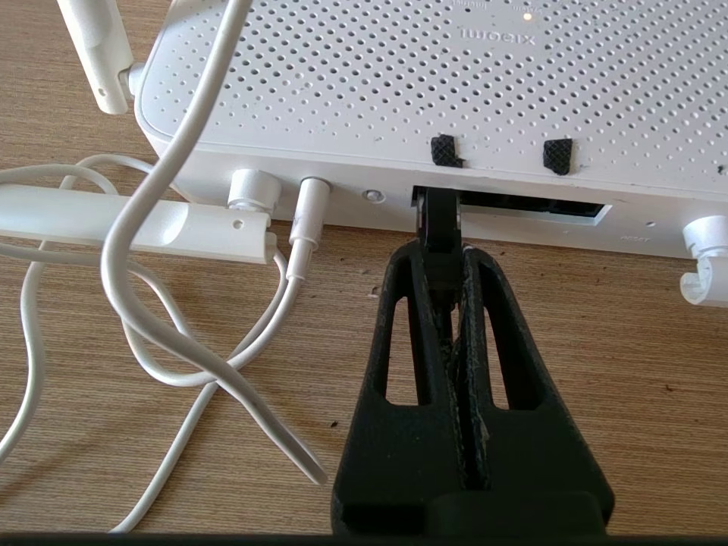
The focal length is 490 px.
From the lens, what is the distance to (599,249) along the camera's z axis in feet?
0.485

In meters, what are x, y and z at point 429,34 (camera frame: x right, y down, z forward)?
(0.019, -0.069, 0.141)

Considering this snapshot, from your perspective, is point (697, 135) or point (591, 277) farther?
point (591, 277)

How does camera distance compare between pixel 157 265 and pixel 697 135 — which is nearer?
pixel 697 135

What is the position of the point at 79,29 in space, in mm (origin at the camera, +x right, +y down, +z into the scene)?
(-80, -68, 143)

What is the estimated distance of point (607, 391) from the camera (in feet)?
0.442

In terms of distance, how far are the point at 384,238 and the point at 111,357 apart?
0.086m

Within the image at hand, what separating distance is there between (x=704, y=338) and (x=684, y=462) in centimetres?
3.8

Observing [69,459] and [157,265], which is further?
[157,265]

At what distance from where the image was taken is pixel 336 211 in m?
0.148

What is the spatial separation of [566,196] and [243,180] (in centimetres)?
8.6

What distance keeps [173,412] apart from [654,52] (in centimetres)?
16.8

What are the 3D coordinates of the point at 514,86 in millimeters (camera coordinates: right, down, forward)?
(41, -51, 133)

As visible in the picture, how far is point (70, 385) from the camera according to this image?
0.139m

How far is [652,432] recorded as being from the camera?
0.427ft

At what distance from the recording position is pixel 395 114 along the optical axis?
131 millimetres

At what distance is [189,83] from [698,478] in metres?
0.176

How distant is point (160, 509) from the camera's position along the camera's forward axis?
0.125 meters

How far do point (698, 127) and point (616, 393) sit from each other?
0.076 meters

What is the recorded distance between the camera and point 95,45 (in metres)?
0.146

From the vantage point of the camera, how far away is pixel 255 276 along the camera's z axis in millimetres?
151
